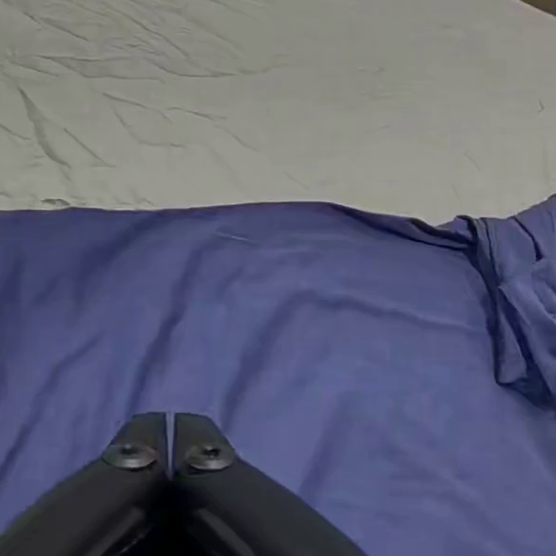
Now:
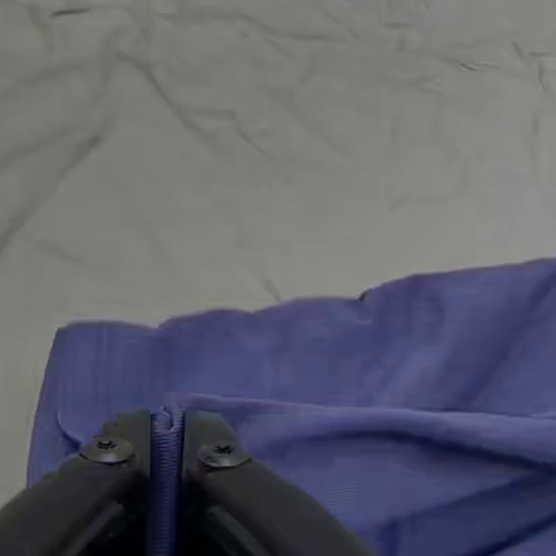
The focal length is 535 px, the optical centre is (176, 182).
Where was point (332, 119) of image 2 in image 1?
[225, 318]
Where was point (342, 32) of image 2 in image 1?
[255, 195]
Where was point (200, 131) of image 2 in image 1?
[73, 345]
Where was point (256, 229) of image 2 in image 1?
hidden
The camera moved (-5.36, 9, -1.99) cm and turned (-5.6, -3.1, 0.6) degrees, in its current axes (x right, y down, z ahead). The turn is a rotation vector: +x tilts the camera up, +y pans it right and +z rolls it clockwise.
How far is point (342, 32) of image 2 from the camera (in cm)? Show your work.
In image 1: (255, 195)
Lens distortion: too large to triangulate
Estimated depth ≈ 39.9 cm
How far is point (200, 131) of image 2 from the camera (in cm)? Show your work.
In image 1: (73, 345)
Lens distortion: too large to triangulate
Estimated depth ≈ 30.5 cm
